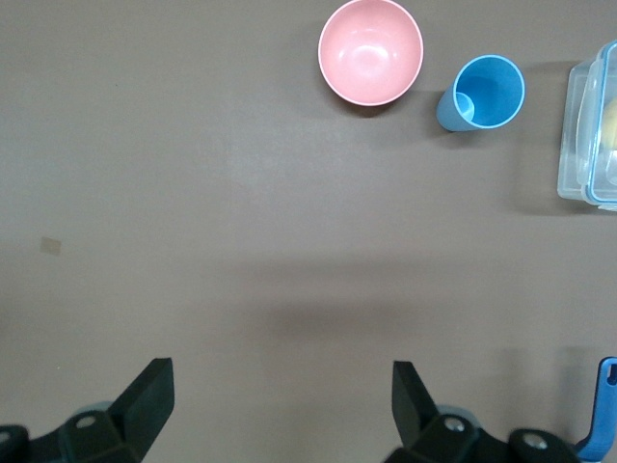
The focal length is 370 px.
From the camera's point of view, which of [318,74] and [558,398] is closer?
[318,74]

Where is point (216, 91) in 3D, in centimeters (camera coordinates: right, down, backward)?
(-13.7, -20.6, -54.0)

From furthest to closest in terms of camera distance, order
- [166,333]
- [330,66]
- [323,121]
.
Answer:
[166,333] > [323,121] > [330,66]

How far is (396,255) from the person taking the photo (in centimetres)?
56.0

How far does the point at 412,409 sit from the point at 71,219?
23.54 inches

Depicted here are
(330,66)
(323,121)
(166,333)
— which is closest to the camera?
(330,66)

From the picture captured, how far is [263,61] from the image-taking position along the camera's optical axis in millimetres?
535

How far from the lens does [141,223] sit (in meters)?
0.560

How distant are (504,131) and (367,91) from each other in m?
0.210

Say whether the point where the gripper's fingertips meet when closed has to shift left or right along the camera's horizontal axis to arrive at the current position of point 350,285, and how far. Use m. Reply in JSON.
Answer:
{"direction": "right", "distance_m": 0.070}

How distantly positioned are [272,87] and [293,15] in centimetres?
10.4

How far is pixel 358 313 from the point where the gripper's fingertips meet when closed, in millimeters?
419

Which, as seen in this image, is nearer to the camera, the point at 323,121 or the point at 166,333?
the point at 323,121

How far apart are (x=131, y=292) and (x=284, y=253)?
0.245 meters

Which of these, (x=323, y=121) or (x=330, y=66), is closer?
(x=330, y=66)

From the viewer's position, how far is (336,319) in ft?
1.874

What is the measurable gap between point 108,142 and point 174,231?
6.38 inches

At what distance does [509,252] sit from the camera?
55.8 cm

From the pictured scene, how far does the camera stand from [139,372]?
1.917 feet

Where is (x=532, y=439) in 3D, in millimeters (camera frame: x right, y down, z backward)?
(57, 53, -95)

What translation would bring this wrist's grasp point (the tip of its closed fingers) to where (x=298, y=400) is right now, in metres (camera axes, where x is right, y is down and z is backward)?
(-0.009, 0.205, -0.422)

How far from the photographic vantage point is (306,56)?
53.3 centimetres

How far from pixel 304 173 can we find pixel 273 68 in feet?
0.510

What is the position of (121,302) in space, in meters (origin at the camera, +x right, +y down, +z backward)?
(-0.292, 0.107, -0.573)

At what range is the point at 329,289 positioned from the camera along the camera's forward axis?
567 mm

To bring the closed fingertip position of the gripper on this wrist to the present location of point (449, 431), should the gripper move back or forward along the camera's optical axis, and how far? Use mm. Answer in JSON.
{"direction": "back", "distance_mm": 63}

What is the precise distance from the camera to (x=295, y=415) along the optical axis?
58.8 cm
